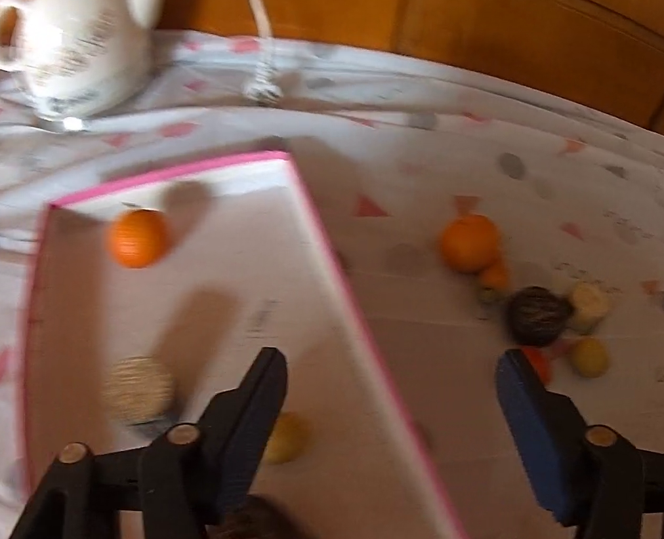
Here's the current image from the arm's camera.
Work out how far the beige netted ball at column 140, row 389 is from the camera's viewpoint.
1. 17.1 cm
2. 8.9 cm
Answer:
1.
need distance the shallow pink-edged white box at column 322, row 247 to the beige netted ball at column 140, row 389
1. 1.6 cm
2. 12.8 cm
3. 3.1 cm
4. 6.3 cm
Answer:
2.
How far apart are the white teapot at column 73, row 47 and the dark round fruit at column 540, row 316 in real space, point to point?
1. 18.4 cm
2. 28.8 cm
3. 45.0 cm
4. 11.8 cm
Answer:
3.
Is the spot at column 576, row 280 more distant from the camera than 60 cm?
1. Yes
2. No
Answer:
2.
